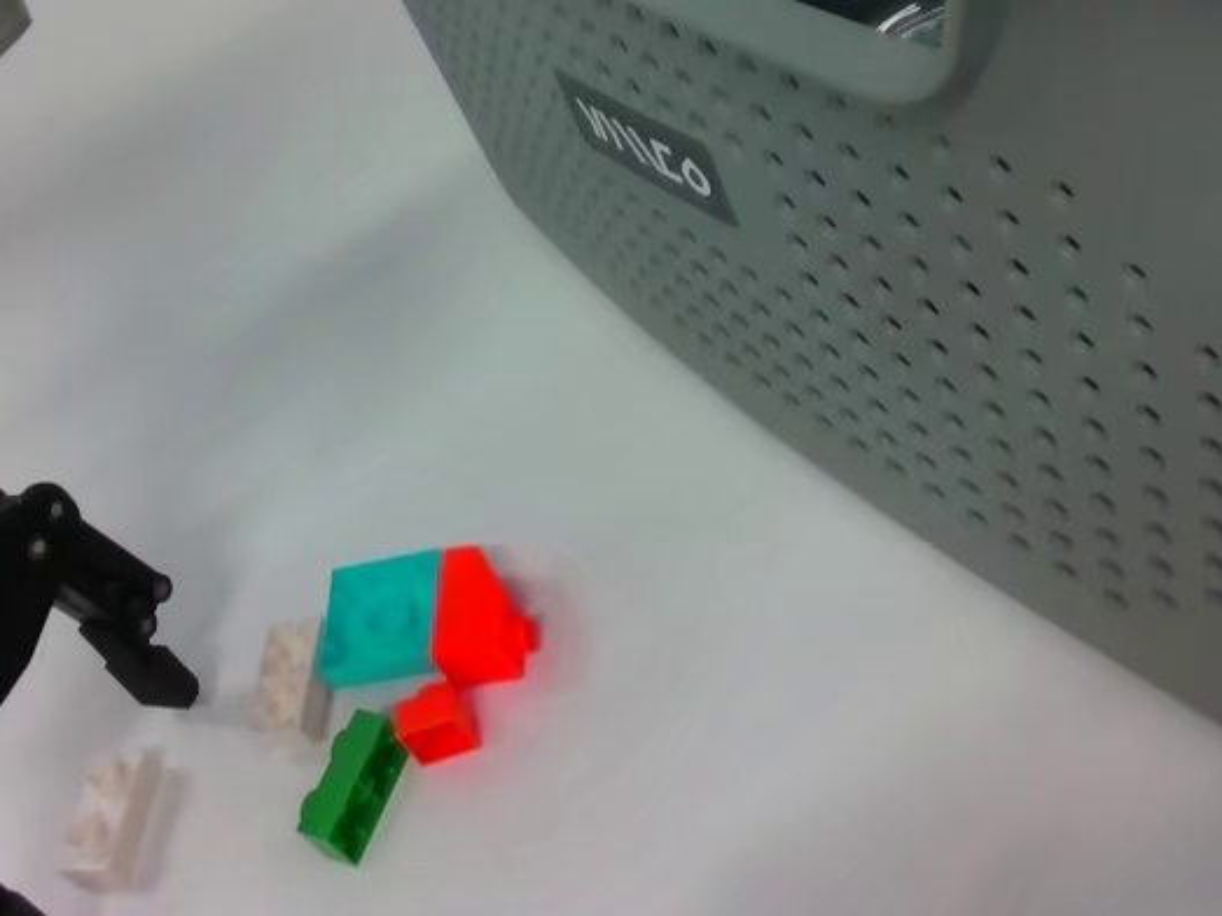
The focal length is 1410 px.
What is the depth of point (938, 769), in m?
0.284
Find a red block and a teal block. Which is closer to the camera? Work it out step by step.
Red block: at (433, 723), depth ≈ 32.2 cm
Teal block: at (382, 601), depth ≈ 35.5 cm
Comparison: 32.2 < 35.5
Closer: red block
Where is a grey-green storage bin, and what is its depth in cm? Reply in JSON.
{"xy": [942, 262], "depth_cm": 22.1}
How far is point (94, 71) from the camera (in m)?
0.632
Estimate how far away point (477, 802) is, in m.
0.320
